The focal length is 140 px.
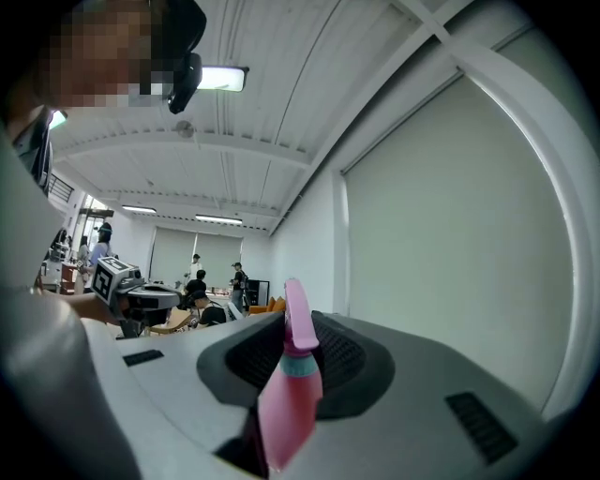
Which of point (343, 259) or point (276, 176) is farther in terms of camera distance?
point (276, 176)

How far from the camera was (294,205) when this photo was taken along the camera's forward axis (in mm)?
2744

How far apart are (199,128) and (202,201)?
73.07 inches

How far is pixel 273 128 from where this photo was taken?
1309 mm

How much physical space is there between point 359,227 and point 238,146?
1560 mm

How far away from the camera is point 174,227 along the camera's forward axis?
349.9 centimetres

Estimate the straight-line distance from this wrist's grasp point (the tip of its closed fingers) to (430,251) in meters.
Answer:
0.940

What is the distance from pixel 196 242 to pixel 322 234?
13.252 feet

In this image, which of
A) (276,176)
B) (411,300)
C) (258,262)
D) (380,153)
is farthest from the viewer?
(258,262)

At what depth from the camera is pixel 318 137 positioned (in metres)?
1.414

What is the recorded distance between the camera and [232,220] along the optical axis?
3.048m

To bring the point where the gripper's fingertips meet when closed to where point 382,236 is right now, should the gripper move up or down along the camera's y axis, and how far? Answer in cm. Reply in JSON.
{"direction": "up", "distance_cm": 9.4}

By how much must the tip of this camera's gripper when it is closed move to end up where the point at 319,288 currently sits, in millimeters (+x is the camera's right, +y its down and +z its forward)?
(210, 452, 1391)

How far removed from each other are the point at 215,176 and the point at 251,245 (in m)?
2.492

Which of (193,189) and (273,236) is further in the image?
(273,236)

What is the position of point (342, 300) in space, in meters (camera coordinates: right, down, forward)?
(0.398, 0.553, 1.257)

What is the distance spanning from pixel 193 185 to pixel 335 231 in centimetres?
271.2

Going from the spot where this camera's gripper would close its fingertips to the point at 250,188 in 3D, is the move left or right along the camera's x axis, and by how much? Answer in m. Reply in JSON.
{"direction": "left", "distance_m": 0.911}

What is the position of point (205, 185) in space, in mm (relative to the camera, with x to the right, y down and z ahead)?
(-1770, -1064, 2264)

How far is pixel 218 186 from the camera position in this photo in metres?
2.332

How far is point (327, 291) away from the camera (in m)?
1.333

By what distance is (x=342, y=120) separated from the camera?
1035 mm

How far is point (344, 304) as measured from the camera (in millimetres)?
1257

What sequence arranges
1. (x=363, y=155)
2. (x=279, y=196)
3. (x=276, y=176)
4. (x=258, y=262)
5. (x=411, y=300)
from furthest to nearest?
(x=258, y=262)
(x=279, y=196)
(x=276, y=176)
(x=363, y=155)
(x=411, y=300)

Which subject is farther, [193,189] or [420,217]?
[193,189]

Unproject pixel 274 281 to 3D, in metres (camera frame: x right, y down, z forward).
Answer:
(-0.710, 1.073, 3.718)

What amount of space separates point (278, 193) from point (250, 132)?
131.4 cm
